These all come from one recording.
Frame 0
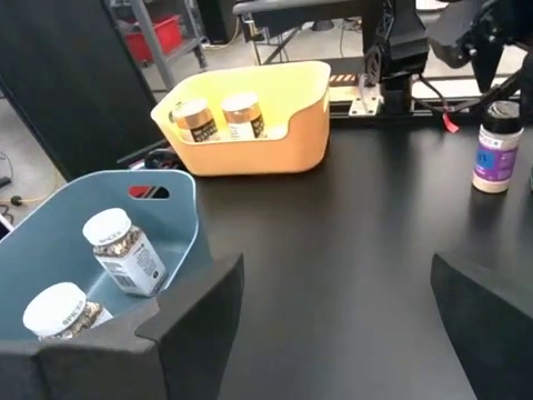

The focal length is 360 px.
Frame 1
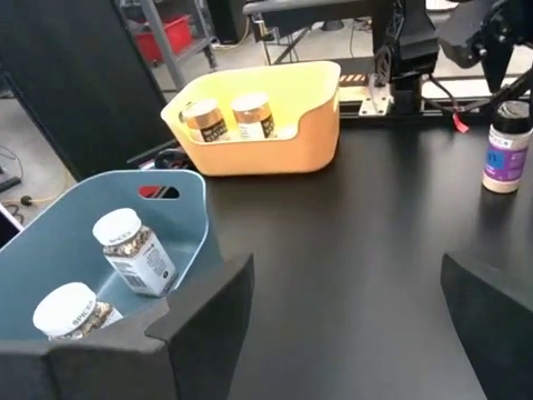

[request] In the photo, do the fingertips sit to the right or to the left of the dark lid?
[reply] Left
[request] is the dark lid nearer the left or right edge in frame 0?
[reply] Right
